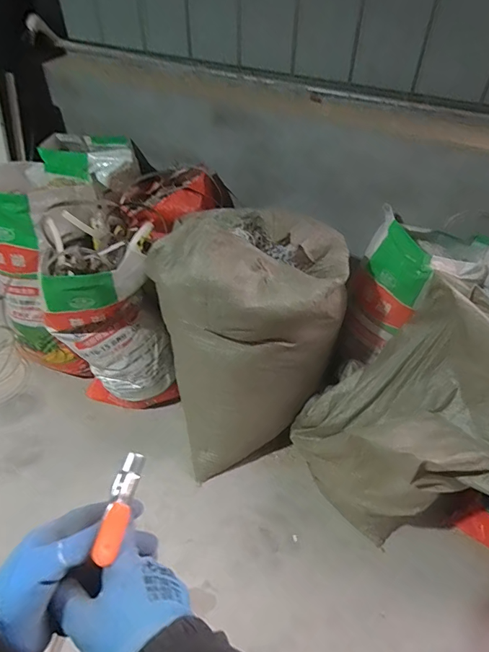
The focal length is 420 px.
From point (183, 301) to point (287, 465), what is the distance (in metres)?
0.806

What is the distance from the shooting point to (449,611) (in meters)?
1.274

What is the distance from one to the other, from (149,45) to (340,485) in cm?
196.1

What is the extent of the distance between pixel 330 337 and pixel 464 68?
1.043 metres

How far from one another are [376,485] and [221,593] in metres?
0.615

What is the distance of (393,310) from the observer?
4.473ft

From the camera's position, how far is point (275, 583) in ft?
4.520

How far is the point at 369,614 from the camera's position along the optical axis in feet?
4.271

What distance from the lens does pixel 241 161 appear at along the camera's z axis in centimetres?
171.1

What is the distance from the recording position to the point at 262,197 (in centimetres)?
172.9

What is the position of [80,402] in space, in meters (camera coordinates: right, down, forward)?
(-0.695, 0.322, 1.784)

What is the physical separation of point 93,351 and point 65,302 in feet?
0.785

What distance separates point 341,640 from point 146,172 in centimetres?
186.7

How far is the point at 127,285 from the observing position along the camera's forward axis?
1.382 m

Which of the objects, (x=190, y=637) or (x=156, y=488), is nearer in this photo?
(x=190, y=637)

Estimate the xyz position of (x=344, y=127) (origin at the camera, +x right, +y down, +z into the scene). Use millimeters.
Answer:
(376, -747, 1583)

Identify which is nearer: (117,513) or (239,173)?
(117,513)

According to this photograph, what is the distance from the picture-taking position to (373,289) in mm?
1419

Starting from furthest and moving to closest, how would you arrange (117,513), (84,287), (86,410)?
(86,410)
(84,287)
(117,513)

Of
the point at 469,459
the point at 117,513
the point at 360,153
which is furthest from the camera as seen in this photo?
the point at 360,153

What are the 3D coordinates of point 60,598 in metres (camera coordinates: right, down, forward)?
(-0.154, 0.229, 0.353)

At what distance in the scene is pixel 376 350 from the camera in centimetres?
148.2

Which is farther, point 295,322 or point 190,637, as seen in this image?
point 295,322
